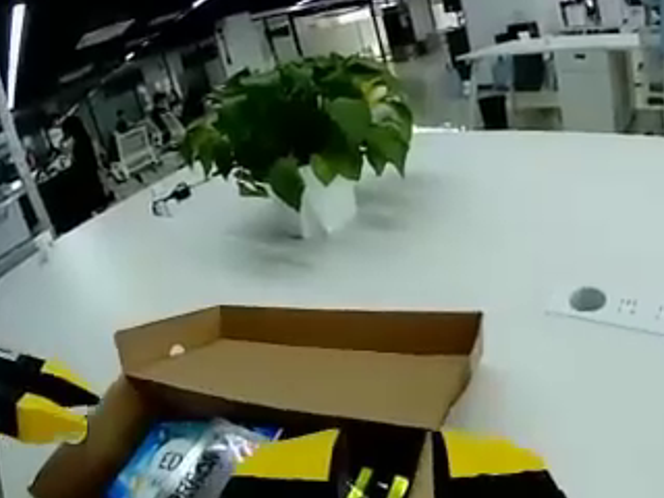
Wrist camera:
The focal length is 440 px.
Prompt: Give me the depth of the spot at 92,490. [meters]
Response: The spot at 92,490 sits about 0.299 meters away.

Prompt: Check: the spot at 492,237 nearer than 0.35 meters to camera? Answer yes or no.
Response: No

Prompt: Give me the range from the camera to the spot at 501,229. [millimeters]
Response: Close to 570 millimeters.

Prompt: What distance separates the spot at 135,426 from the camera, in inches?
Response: It's 14.1 inches away.

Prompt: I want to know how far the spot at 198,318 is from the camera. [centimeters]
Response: The spot at 198,318 sits about 46.2 centimeters away.

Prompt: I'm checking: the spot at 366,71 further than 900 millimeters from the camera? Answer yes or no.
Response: No

